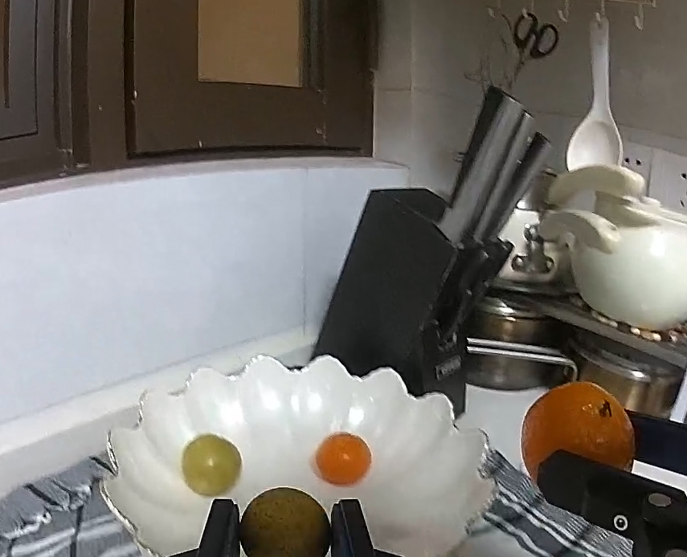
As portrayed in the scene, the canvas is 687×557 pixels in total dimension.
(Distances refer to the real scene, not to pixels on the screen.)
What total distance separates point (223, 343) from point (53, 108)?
324 mm

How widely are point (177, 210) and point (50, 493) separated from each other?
27.6cm

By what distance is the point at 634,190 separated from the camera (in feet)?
1.346

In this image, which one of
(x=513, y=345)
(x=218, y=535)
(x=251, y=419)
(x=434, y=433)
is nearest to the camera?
(x=218, y=535)

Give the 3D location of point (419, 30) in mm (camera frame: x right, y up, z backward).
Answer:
(111, 348, -620)

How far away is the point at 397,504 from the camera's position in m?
0.357

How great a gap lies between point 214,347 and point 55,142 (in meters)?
0.288

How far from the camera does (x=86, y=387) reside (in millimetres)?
396

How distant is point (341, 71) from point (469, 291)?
0.369 m

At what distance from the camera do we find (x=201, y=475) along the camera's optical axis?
1.118 feet

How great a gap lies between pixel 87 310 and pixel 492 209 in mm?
359

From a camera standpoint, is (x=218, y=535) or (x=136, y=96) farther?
(x=136, y=96)

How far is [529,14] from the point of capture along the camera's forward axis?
543mm

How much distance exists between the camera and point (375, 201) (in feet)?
1.477

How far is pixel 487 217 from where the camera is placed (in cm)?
42.0

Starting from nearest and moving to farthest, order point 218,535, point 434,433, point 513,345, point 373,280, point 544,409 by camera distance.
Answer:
point 218,535, point 544,409, point 434,433, point 373,280, point 513,345

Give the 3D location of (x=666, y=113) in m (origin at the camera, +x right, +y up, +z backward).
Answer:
(0.433, 0.247, -0.539)

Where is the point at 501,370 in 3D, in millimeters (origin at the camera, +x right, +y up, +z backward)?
(193, -104, -572)

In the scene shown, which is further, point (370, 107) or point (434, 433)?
point (370, 107)

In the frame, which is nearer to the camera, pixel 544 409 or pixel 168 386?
pixel 544 409

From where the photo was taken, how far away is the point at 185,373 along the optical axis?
471 mm

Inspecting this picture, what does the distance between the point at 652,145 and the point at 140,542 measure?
715 mm

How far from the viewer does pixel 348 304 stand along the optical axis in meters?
0.499
